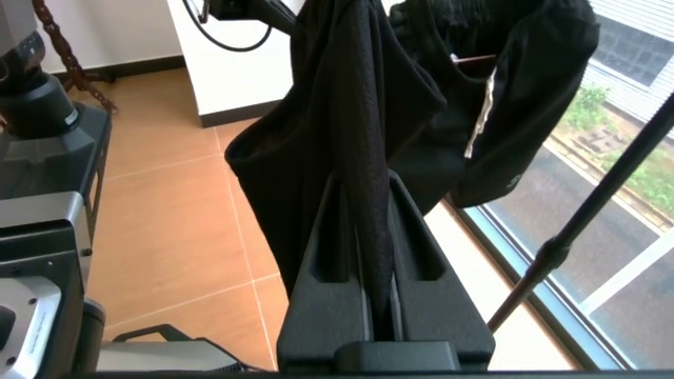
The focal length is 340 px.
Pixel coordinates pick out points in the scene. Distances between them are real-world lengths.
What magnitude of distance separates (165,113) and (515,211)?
1.902 m

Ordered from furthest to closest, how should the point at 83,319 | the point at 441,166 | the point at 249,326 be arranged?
the point at 249,326 > the point at 441,166 > the point at 83,319

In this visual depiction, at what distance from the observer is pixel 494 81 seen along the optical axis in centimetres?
52.7

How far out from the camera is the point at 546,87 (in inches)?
20.70

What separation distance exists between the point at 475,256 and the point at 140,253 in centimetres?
133.2

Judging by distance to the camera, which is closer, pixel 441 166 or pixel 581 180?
pixel 441 166

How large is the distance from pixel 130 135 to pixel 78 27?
768 millimetres

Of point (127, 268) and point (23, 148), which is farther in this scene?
point (127, 268)

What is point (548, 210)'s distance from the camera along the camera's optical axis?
1.259 meters

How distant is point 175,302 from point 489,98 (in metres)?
1.169

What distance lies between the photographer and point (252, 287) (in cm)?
123.3

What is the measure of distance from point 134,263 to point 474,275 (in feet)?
4.292

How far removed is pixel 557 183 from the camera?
1.195 meters

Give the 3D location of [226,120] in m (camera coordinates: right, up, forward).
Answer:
(-0.623, 0.408, 1.966)

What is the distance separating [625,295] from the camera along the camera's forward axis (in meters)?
1.104

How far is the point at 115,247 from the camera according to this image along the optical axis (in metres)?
1.335

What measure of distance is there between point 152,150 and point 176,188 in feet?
1.140

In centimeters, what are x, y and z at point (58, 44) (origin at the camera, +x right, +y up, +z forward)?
(-142.4, 75.6, 172.7)

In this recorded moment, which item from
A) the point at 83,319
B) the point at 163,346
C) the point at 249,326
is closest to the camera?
the point at 83,319

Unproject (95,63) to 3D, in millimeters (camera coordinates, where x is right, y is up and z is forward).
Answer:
(-1493, 795, 2093)

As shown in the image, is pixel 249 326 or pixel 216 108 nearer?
pixel 249 326

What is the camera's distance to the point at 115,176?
1.612m

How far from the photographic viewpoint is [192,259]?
4.291ft
